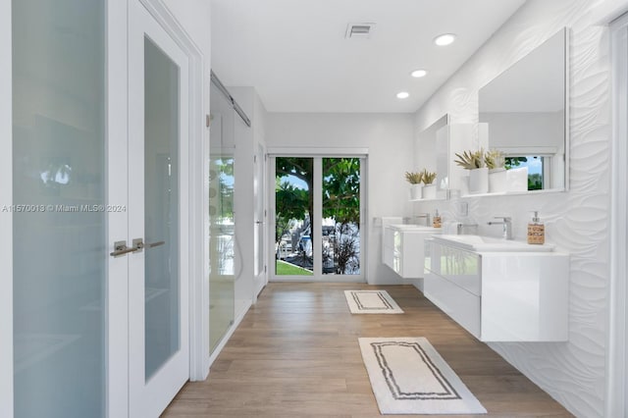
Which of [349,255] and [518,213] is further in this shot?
[349,255]

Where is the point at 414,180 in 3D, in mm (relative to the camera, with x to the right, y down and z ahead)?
(1226, -353, 4449)

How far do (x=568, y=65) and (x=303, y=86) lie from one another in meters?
2.47

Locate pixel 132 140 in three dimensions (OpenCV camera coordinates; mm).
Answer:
(-745, -281, 1503)

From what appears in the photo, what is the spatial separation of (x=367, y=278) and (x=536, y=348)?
288 centimetres

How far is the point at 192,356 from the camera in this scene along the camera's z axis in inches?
84.6

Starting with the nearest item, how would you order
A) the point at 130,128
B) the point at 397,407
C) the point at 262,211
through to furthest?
the point at 130,128, the point at 397,407, the point at 262,211

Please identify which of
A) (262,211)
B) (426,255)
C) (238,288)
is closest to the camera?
(426,255)

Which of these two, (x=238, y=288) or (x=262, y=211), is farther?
(x=262, y=211)

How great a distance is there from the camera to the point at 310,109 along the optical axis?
15.4 feet

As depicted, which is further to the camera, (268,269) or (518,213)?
(268,269)

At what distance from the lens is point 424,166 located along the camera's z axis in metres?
4.37

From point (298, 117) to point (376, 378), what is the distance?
11.6 feet

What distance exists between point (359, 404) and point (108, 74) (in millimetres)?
1923

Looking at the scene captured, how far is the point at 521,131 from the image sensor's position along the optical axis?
2.27 m

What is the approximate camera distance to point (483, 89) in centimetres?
274

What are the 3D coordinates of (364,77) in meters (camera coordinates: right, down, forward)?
(0.49, -1.28, 3.54)

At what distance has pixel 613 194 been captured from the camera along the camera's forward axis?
159cm

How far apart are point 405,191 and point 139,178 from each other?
153 inches

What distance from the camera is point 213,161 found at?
2.54m

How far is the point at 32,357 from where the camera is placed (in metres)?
1.01

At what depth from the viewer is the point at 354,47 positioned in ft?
9.48

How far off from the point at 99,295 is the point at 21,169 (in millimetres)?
539
